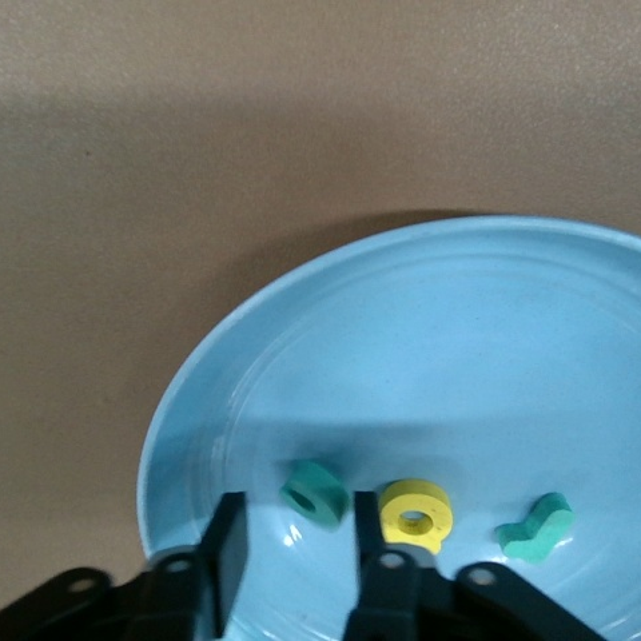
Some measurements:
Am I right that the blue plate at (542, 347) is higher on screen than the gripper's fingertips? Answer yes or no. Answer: Yes.
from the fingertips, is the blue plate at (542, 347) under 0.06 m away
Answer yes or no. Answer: No.
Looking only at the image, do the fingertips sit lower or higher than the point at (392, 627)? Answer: Higher.
